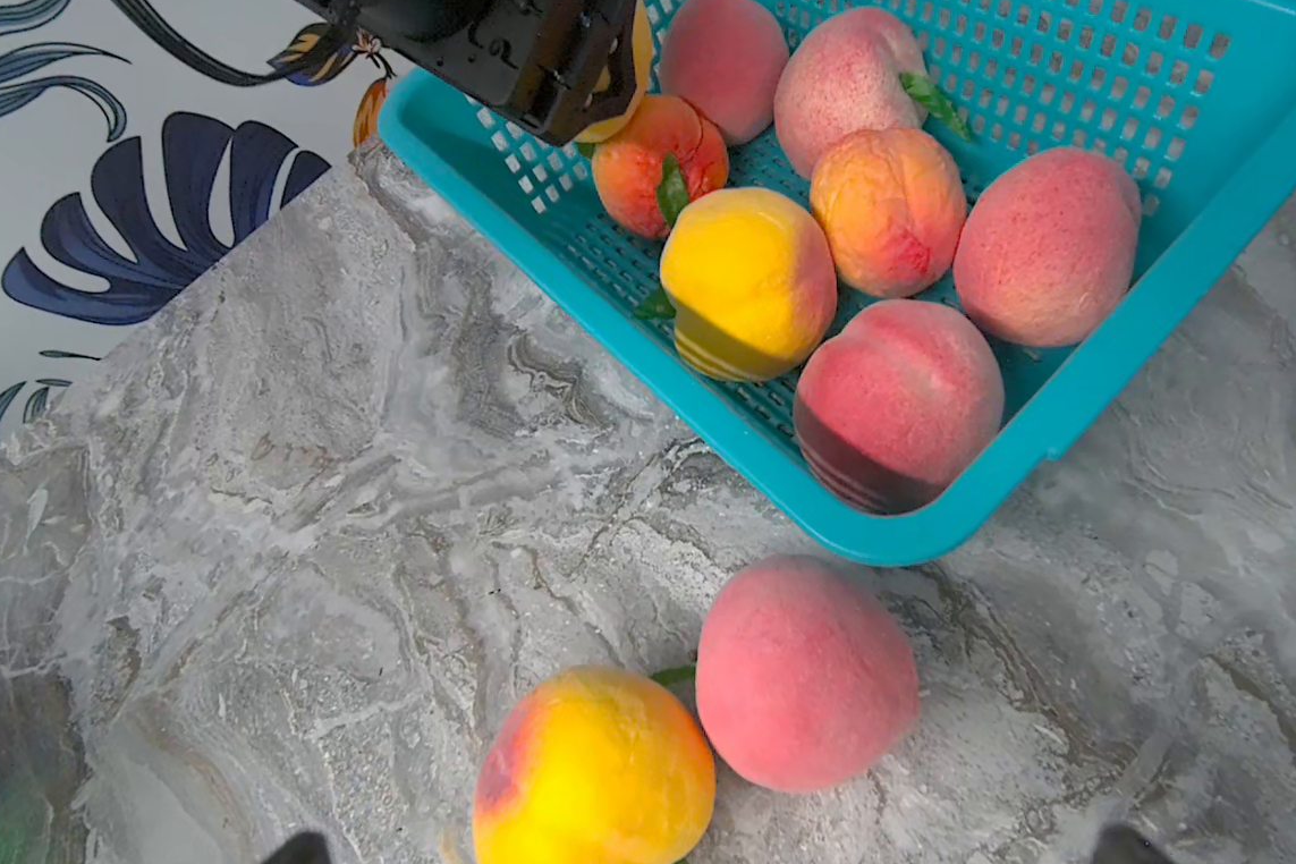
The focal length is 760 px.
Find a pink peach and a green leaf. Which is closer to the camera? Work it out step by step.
Pink peach: pixel (809, 675), depth ≈ 23.9 cm
Green leaf: pixel (923, 90), depth ≈ 37.8 cm
Comparison: 23.9 < 37.8
Answer: pink peach
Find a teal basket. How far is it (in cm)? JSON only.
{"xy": [1142, 51], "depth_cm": 32.0}
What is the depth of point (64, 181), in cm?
49.5
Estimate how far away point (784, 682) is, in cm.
23.9
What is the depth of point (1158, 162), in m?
0.336
